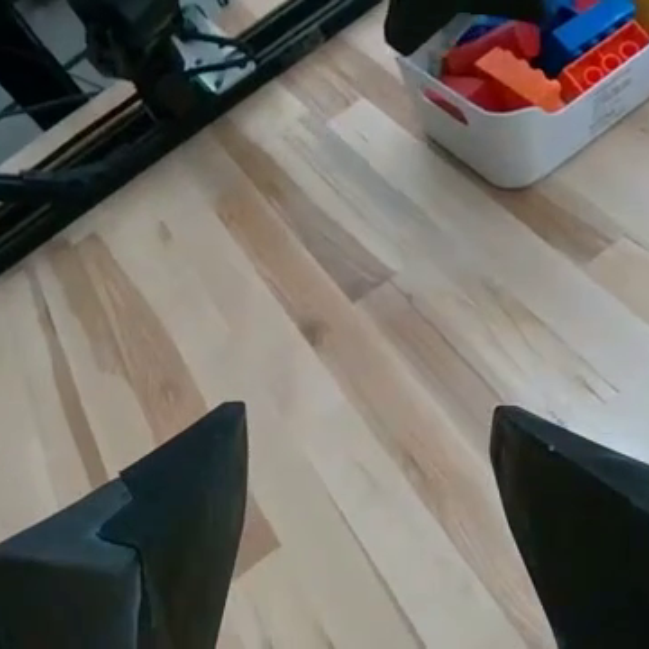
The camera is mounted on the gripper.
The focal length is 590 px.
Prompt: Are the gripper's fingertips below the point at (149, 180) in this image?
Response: yes

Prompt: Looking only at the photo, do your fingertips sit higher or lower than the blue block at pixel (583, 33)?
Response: lower

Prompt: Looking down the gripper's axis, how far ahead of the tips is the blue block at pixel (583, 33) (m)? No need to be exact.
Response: 0.36 metres

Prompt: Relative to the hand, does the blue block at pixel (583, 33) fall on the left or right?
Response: right

